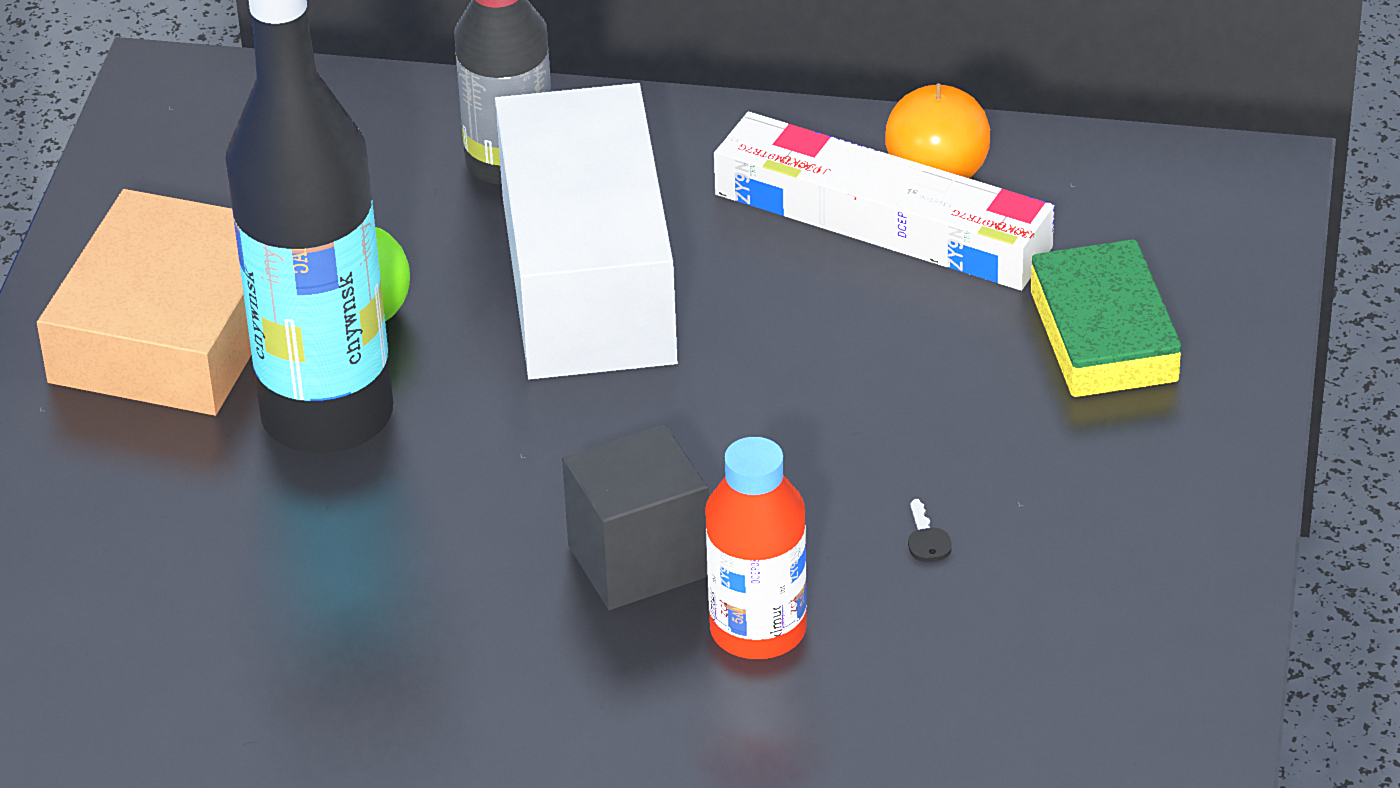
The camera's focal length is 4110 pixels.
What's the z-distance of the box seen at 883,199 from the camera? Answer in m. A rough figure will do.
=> 2.4 m
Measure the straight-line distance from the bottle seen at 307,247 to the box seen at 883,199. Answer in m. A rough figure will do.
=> 0.4 m
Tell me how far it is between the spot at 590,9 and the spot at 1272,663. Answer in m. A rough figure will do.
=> 0.9 m
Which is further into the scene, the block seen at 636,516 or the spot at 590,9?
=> The spot at 590,9
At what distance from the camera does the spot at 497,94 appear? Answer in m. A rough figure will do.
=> 2.4 m
